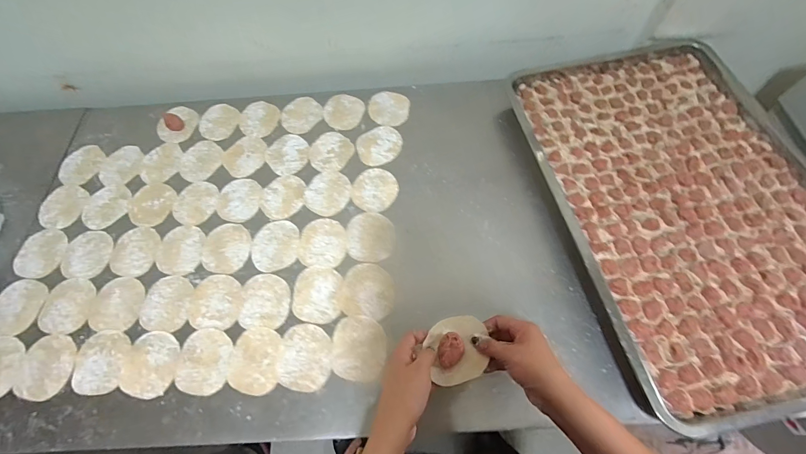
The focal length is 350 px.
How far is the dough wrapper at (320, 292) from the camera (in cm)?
52.7
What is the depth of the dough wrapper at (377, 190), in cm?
60.3
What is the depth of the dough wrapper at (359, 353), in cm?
49.2
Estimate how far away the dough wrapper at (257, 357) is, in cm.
48.9
